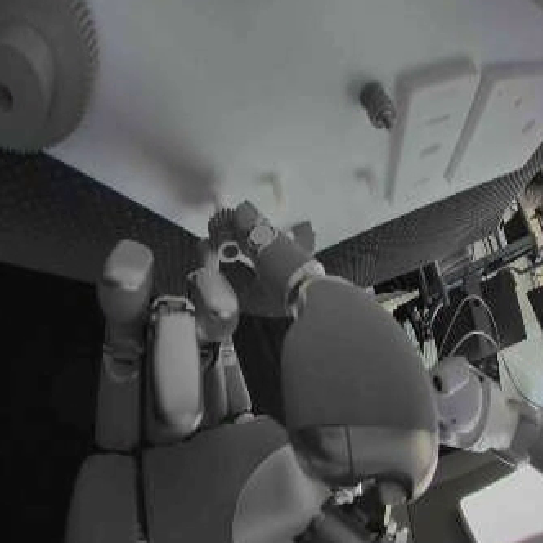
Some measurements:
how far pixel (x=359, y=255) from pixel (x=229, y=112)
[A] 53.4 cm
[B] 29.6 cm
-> [B] 29.6 cm
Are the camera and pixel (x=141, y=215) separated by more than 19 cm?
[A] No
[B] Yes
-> [A] No
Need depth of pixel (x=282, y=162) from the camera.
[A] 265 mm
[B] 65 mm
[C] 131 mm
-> [C] 131 mm
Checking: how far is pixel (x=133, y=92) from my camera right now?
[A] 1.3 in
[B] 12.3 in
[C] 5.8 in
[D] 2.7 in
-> [D] 2.7 in
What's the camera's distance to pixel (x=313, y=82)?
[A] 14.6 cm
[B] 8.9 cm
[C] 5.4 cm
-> [B] 8.9 cm
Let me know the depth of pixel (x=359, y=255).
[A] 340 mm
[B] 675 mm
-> [A] 340 mm
